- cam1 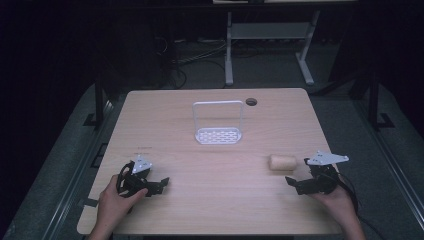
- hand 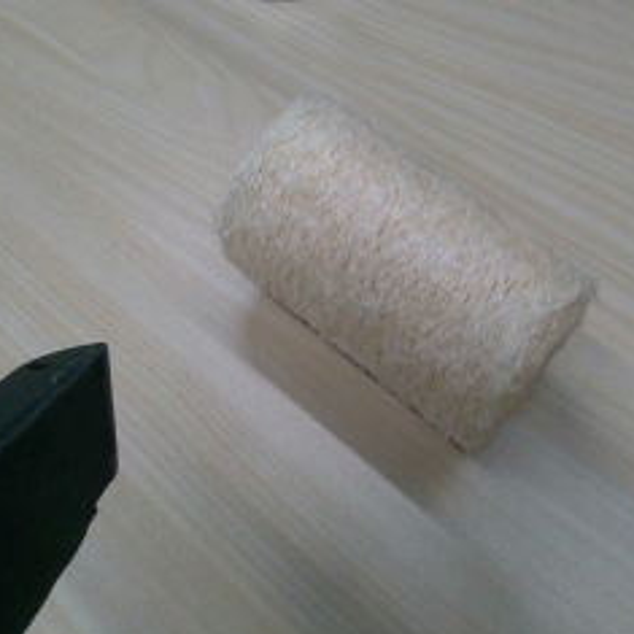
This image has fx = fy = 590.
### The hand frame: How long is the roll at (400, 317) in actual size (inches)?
3.0

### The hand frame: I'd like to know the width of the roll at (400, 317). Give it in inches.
1.7

